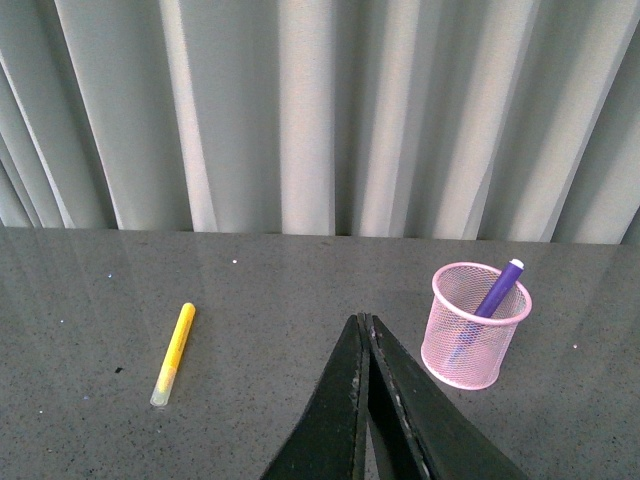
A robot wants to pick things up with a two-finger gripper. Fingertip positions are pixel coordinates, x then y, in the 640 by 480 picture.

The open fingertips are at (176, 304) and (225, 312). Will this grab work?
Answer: No

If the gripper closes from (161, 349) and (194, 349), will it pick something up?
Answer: Yes

